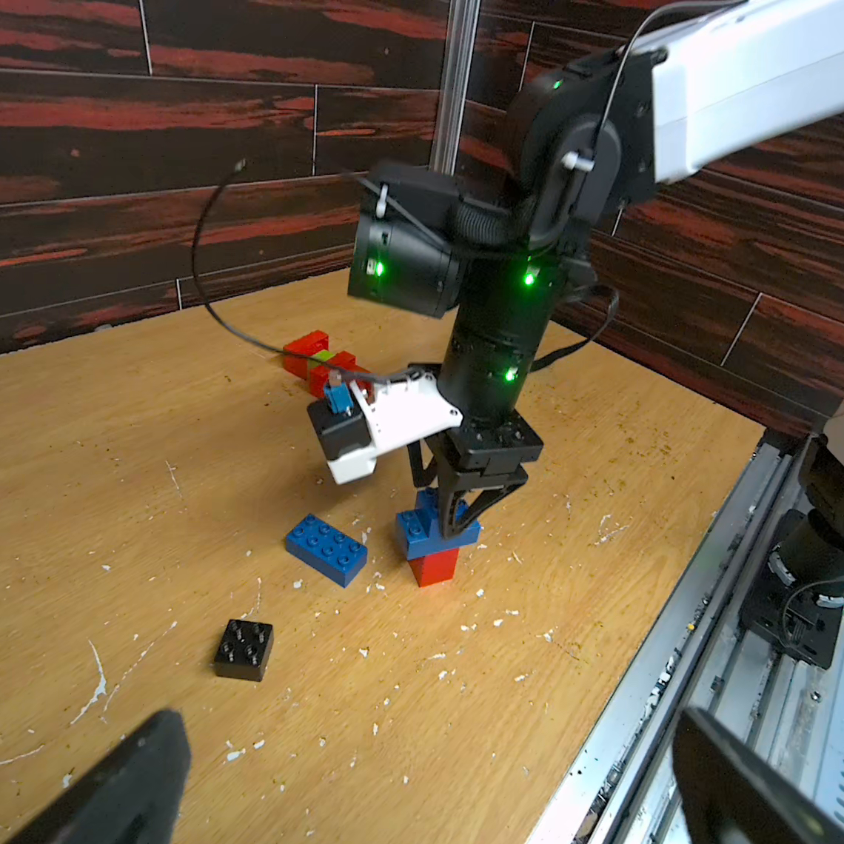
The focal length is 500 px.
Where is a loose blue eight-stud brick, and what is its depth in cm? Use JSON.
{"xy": [326, 548], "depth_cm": 41.3}
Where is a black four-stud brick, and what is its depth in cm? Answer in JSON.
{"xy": [244, 651], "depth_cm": 33.9}
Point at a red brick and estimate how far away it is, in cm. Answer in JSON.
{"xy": [434, 566], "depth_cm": 41.2}
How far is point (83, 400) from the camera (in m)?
0.528
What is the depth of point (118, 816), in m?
0.075
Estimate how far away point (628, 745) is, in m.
0.355
